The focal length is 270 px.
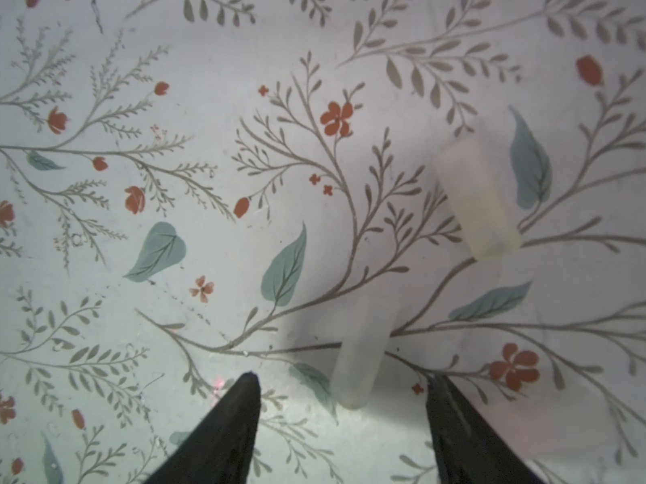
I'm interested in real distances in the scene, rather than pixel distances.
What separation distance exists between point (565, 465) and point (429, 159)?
0.362 ft

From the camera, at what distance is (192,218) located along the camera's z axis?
4.78 inches

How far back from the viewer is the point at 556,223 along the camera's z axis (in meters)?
0.085

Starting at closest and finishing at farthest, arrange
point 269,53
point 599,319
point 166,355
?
point 599,319, point 269,53, point 166,355

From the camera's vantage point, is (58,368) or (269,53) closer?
(269,53)

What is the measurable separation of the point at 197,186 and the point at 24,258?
0.103m

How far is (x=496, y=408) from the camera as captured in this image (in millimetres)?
93

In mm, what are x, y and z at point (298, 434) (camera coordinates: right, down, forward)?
(-10, 74, 114)

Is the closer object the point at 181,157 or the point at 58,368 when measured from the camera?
the point at 181,157

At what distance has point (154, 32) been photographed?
0.122 metres

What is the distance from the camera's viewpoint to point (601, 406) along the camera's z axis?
0.277 feet

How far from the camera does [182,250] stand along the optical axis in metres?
0.124

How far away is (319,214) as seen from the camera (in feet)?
0.350

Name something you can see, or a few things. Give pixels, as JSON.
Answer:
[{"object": "clear cap", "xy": [360, 352]}]

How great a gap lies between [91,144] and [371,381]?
15.9cm

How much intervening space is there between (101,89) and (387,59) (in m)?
0.129

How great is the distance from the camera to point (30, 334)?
5.86 inches

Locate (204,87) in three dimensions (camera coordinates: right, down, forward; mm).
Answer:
(-49, -61, 117)
